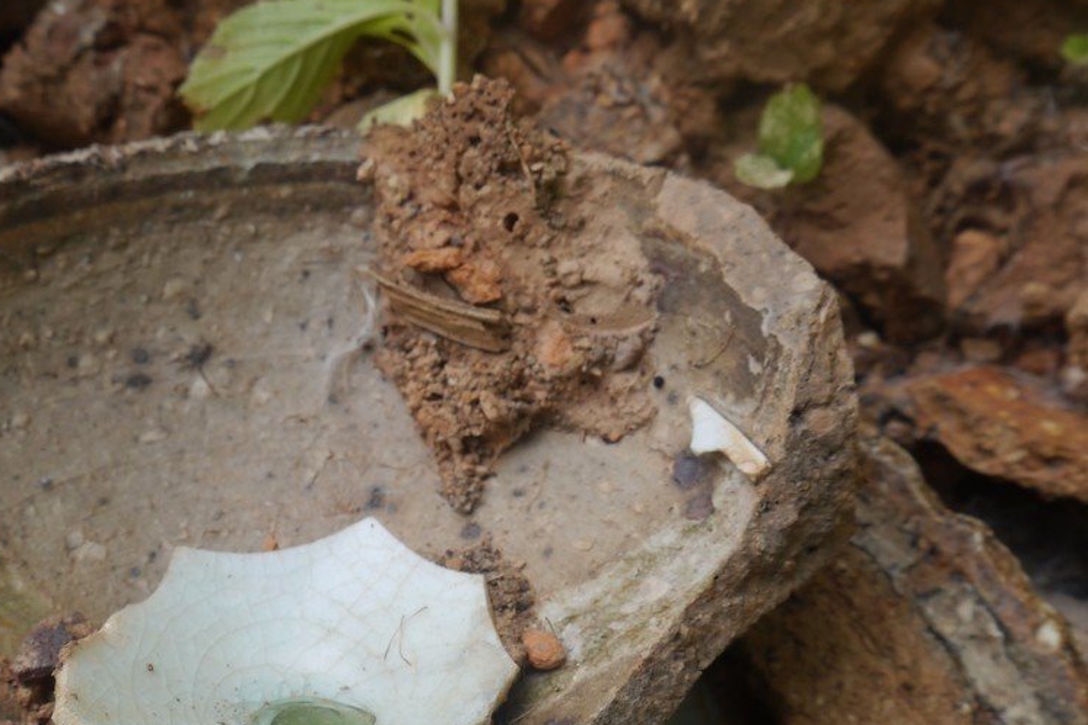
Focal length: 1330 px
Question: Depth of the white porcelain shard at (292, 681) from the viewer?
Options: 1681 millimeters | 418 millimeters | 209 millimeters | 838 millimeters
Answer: 209 millimeters

